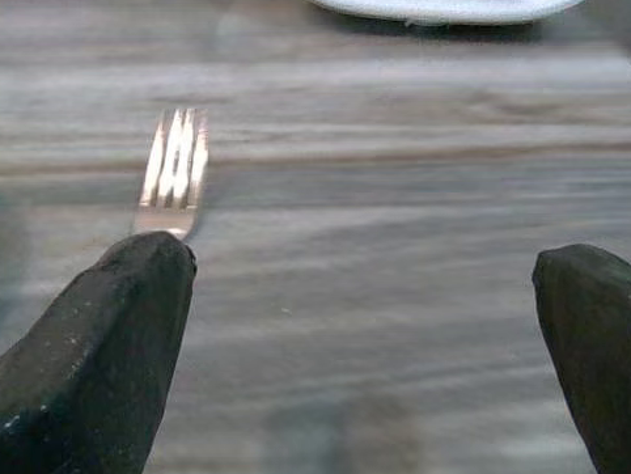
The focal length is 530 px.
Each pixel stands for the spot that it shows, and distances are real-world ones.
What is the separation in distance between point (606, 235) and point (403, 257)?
0.076 m

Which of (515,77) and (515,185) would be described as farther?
(515,77)

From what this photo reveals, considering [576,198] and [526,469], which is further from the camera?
[576,198]

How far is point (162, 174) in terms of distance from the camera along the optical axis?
0.211m

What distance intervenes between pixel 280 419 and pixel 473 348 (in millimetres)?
57

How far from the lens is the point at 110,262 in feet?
0.271

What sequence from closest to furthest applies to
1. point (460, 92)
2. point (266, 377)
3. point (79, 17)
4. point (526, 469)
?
1. point (526, 469)
2. point (266, 377)
3. point (460, 92)
4. point (79, 17)

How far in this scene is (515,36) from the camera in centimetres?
36.4

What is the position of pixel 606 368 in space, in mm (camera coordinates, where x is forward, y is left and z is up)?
(76, -43, -19)

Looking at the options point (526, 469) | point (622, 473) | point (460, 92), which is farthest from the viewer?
point (460, 92)

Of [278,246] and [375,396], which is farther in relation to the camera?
[278,246]

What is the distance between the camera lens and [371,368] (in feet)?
0.470

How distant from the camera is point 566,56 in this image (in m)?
0.332

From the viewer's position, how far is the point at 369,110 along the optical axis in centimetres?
27.1

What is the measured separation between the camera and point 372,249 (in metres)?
0.183

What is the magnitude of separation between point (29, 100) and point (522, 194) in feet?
0.818

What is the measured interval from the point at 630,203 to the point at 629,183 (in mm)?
15

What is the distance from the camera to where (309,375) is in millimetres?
142

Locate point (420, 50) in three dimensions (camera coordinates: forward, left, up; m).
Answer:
(0.341, -0.068, 0.120)

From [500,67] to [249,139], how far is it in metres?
0.169

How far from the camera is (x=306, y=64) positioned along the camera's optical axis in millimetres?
322

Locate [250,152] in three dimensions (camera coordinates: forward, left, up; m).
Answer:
(0.237, 0.028, 0.037)

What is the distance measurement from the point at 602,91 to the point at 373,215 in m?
0.180
